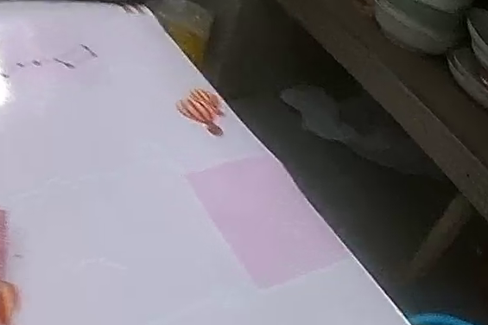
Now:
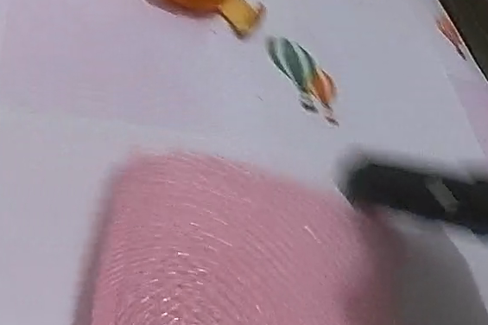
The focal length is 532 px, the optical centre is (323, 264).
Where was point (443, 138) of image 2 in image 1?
[170, 275]
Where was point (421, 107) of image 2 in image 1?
[138, 250]
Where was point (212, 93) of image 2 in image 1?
out of view
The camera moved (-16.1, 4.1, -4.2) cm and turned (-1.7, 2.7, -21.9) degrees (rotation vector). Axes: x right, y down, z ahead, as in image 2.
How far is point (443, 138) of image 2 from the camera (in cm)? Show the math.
In image 1: (170, 275)
Lens distortion: too large to triangulate
Depth by eye ≈ 31.1 cm
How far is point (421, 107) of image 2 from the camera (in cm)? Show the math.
In image 1: (138, 250)
Lens distortion: too large to triangulate
Depth by eye ≈ 31.2 cm
